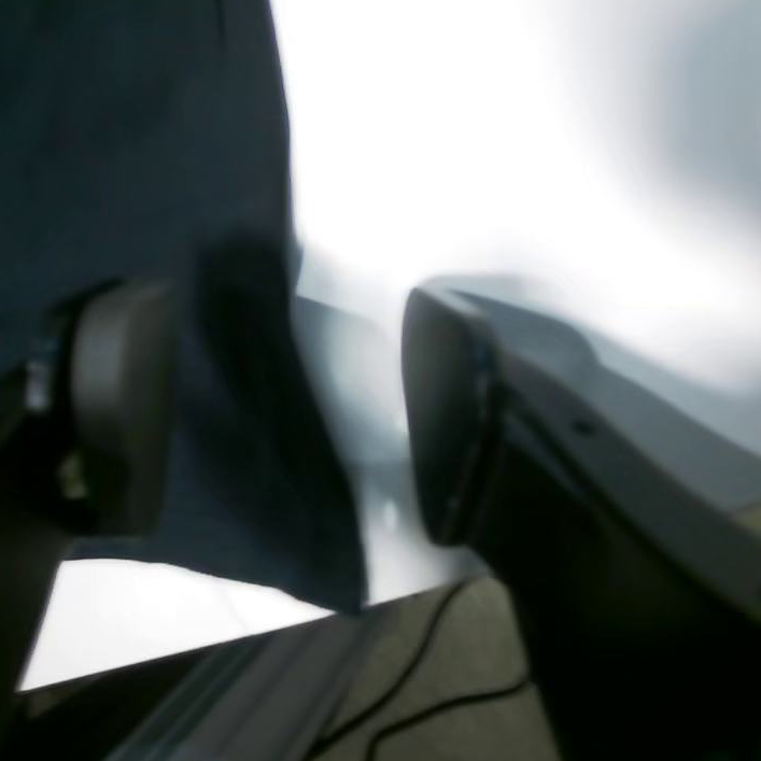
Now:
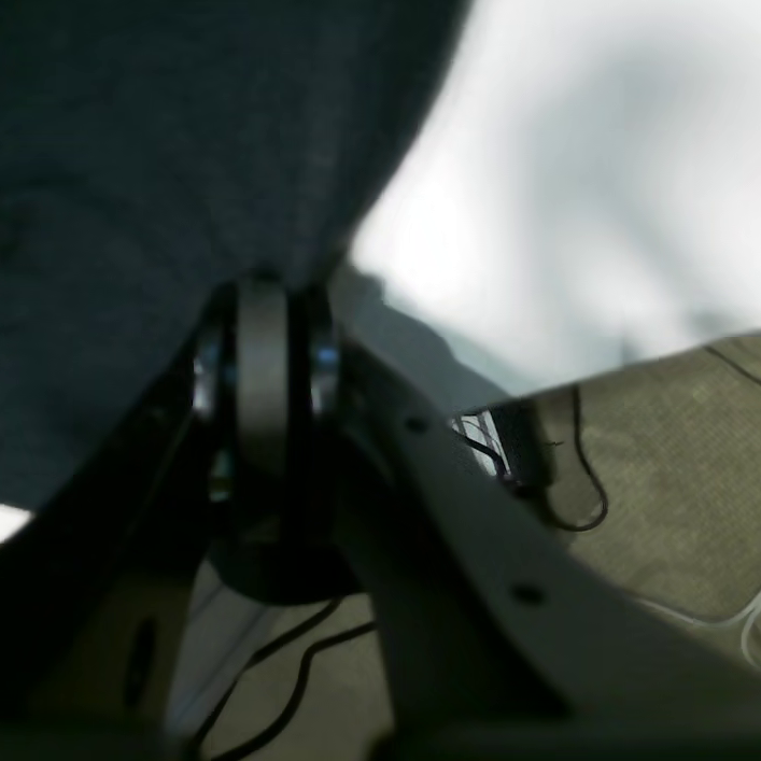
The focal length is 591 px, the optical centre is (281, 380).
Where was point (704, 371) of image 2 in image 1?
out of view
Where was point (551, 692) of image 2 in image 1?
on the gripper
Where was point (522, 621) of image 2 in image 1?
on the gripper
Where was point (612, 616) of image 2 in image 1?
on the gripper
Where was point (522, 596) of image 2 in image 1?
on the gripper
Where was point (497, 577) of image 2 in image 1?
on the gripper
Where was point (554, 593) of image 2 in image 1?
on the gripper
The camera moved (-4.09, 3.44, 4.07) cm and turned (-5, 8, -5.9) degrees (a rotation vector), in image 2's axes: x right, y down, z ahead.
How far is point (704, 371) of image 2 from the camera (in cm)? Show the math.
In image 1: out of view, so can't triangulate
Depth by eye ≈ 72.2 cm
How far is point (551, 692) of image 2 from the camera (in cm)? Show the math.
In image 1: it moves with the camera, so can't triangulate
Depth by eye ≈ 4.7 cm
